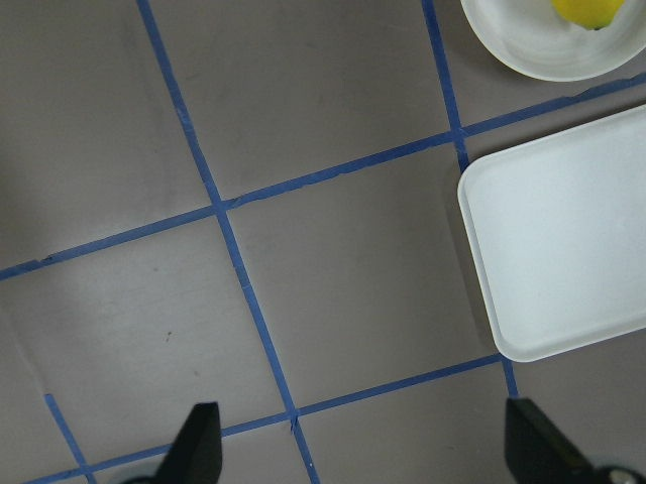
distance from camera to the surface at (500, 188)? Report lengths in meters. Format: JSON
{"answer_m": 0.452}

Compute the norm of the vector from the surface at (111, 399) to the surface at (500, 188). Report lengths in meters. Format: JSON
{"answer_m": 0.461}

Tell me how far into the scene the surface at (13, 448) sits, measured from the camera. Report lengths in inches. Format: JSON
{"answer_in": 20.6}

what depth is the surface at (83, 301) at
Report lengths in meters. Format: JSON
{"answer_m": 0.479}

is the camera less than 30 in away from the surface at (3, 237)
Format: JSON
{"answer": true}

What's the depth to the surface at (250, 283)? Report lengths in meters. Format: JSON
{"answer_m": 0.476}

